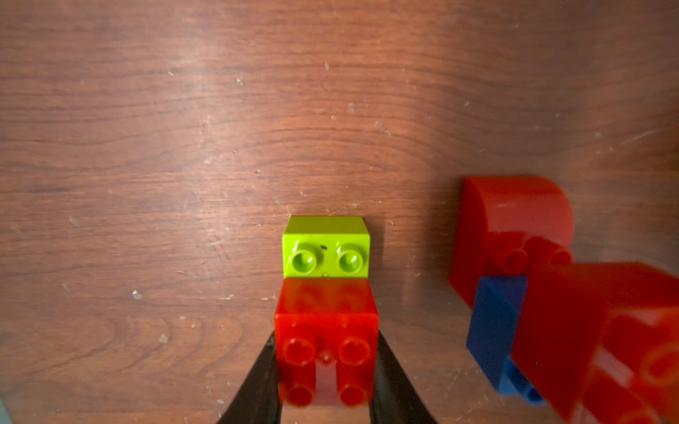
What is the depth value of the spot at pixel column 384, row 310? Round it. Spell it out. twelve centimetres
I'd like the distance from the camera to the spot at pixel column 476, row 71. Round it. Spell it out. nine centimetres
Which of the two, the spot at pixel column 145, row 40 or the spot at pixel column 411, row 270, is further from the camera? the spot at pixel column 411, row 270
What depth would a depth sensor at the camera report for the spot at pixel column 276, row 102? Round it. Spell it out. nine centimetres
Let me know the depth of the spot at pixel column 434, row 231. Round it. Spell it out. ten centimetres
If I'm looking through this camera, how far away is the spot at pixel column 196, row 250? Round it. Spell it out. eleven centimetres
